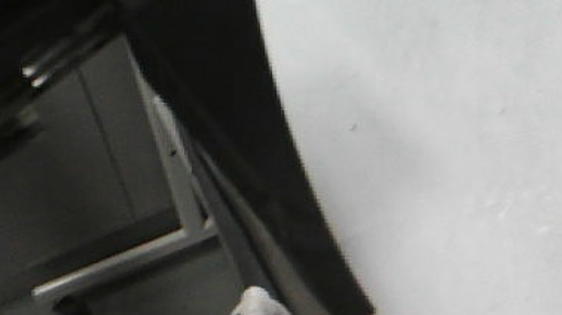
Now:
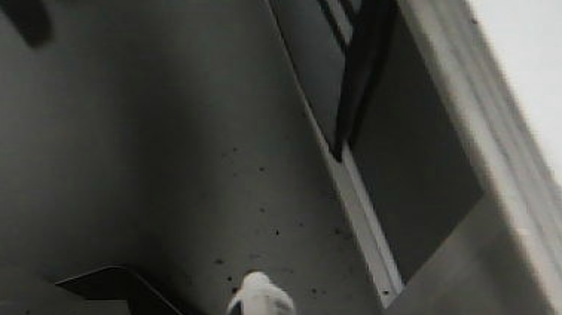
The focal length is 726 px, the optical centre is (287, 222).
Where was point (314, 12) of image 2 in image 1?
hidden
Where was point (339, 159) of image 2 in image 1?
out of view
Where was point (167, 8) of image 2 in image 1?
out of view
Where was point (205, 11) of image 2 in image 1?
out of view
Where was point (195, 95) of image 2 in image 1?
out of view
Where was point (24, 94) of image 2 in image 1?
out of view
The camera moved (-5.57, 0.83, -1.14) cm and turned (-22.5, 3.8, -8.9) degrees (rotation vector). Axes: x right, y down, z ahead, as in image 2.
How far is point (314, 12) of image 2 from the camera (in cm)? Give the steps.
Match in image 1: hidden, so can't triangulate
Estimated depth ≈ 54.6 cm
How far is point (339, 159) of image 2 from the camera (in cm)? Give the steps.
Match in image 1: out of view, so can't triangulate
Estimated depth ≈ 66.2 cm
